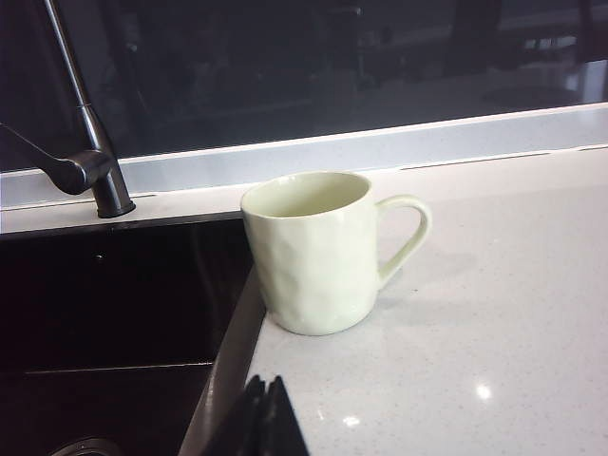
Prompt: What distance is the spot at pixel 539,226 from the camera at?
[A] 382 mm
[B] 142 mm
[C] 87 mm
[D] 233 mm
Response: A

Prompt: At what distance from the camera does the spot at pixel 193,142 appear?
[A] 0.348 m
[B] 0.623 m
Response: B

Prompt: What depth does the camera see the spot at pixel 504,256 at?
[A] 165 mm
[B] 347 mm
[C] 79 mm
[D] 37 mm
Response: B

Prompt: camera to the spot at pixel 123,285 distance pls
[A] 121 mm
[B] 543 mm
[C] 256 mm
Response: B

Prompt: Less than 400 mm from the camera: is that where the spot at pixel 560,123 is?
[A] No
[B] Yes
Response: A

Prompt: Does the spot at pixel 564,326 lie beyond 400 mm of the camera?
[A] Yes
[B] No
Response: B

